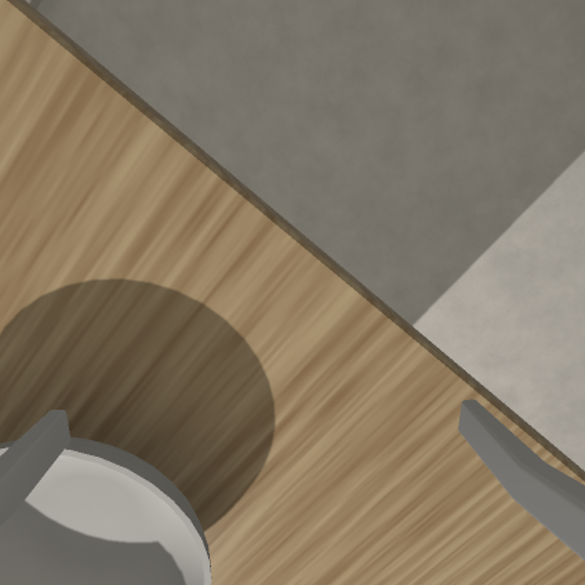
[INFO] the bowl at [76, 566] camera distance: 20.8 cm.
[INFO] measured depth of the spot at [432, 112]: 71.4 cm.
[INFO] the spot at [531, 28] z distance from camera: 68.1 cm.
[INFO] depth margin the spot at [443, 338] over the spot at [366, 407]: 64.7 cm.
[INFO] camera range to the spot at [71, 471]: 19.1 cm.
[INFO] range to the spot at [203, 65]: 68.5 cm.
